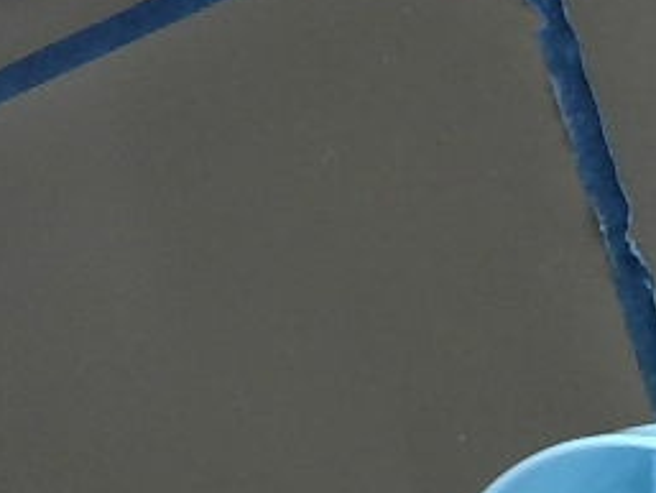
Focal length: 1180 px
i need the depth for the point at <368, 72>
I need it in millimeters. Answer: 310 millimeters
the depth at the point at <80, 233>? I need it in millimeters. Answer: 360 millimeters
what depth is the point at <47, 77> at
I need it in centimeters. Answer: 36.4 centimeters
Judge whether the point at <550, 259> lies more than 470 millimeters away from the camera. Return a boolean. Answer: false
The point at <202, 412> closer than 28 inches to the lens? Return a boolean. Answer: true
